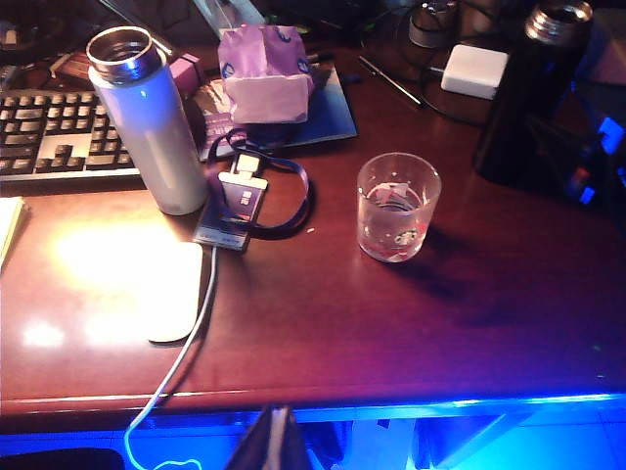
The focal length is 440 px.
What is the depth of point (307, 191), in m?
0.520
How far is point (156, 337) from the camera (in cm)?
43.3
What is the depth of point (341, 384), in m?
0.408
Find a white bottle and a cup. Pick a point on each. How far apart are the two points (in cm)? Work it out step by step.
White bottle: pixel (131, 78), depth ≈ 37.1 cm
Cup: pixel (398, 185), depth ≈ 45.6 cm
Offset in the image plane ≈ 25.0 cm
Depth offset = 45.6 - 37.1 = 8.5 cm
Total distance = √(offset in the image plane² + depth offset²) = √(25.0² + 8.5²) = 26.4 cm
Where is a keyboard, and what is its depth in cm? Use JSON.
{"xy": [57, 136], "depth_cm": 55.8}
